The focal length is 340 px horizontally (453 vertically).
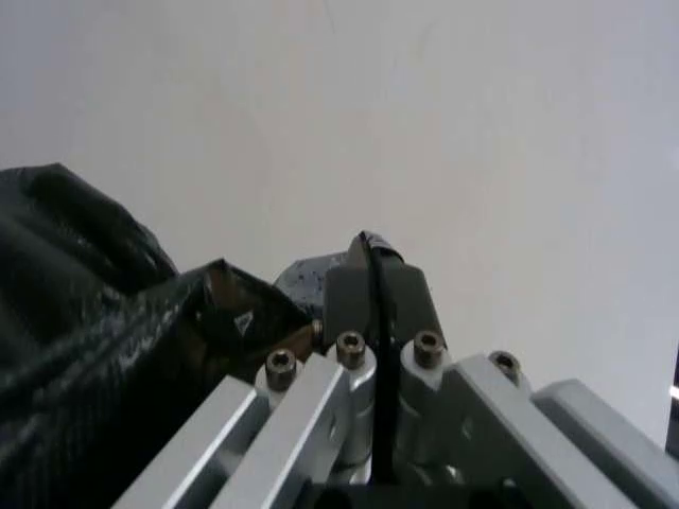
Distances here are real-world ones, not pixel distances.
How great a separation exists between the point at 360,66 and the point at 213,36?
176 mm

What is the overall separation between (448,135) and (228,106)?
31.1 cm

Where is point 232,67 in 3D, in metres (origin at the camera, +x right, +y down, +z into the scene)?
(-0.107, -0.144, 0.347)

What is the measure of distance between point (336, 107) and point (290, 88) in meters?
0.064

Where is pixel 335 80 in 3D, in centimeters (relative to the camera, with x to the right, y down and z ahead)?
(-0.4, -15.9, 41.3)

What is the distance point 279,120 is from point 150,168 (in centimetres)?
13.8

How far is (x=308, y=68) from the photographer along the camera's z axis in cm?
39.1

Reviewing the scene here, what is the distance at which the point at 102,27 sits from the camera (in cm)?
28.3

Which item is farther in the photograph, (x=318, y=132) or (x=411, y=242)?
(x=411, y=242)

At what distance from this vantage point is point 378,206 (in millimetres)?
491

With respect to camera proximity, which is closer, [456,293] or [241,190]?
[241,190]

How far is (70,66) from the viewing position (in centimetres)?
27.7

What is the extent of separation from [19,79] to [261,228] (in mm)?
222

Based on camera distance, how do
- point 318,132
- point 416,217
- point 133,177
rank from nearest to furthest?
point 133,177 → point 318,132 → point 416,217

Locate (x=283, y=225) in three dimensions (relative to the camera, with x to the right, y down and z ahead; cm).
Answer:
(-6.7, -2.9, 41.7)

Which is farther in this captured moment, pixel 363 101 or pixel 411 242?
pixel 411 242

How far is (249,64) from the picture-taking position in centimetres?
35.5

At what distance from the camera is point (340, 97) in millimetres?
421

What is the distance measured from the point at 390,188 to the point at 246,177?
0.211 metres

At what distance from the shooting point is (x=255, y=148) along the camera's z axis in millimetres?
377

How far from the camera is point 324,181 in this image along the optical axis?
43.5 cm

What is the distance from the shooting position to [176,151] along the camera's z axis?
1.096 feet

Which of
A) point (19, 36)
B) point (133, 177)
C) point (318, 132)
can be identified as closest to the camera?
point (19, 36)
